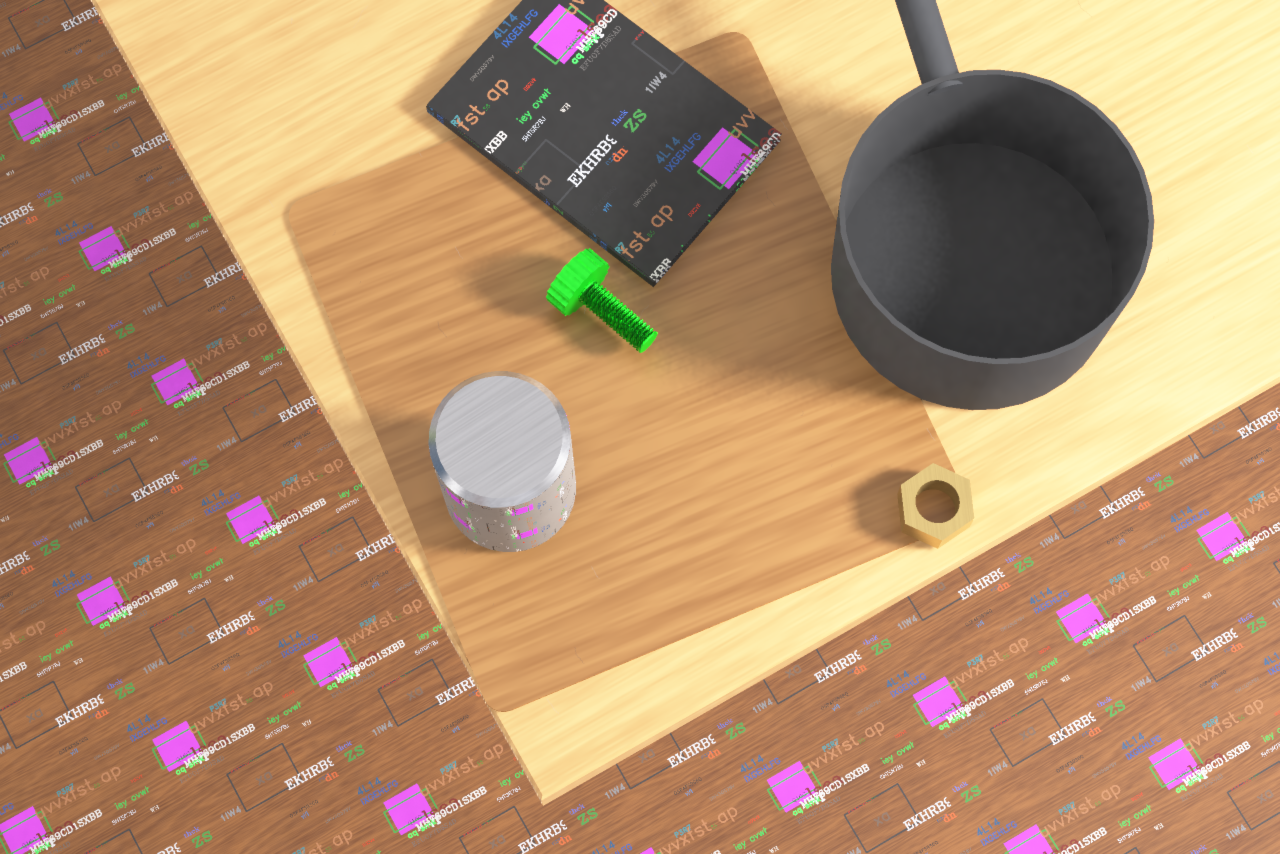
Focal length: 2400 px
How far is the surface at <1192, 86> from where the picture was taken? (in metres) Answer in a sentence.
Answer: The z-distance from the camera to the surface at <1192, 86> is 1.42 meters.
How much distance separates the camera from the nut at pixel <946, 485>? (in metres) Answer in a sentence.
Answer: The photo places the nut at pixel <946, 485> at a depth of 1.34 meters.
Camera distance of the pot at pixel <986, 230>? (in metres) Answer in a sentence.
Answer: The distance between the lens and the pot at pixel <986, 230> is 1.39 meters.
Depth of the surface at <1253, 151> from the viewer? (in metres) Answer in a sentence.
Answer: The scene depth at the surface at <1253, 151> is 1.41 meters.
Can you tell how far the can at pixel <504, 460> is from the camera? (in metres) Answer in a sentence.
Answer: Looking through the camera, the can at pixel <504, 460> is about 1.24 meters away.
